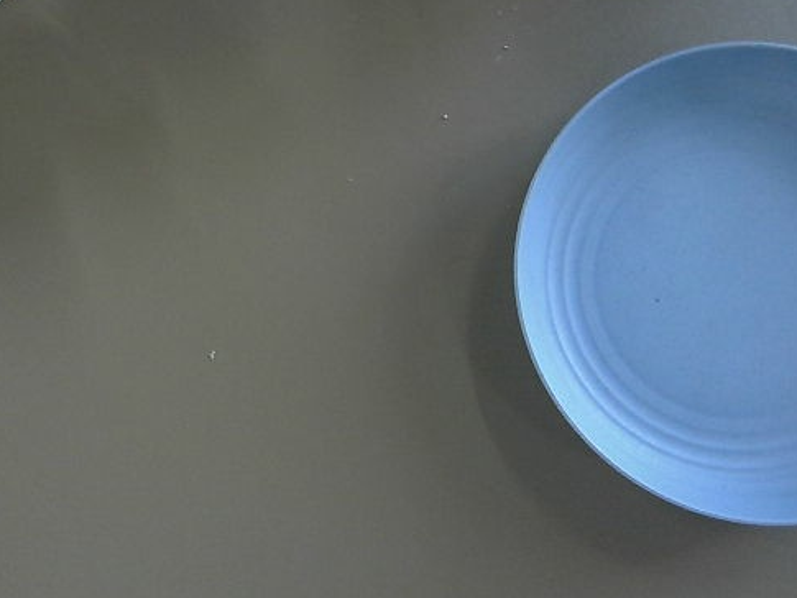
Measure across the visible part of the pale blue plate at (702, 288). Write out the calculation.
Real size ≈ 21.1 cm
Edge pixels: (672, 55), (672, 503)
Apparent size = 503 - 55 = 448 px
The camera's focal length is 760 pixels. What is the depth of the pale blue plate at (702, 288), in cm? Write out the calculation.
Depth = focal length × real size / apparent size = 760 × 21.1 / 448 = 35.8 cm
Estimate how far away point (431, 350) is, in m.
0.382
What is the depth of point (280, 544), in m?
0.373
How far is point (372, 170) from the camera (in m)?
0.395
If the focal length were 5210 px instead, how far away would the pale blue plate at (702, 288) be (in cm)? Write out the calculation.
Depth = focal length × real size / apparent size = 5210 × 21.1 / 448 = 245.4 cm
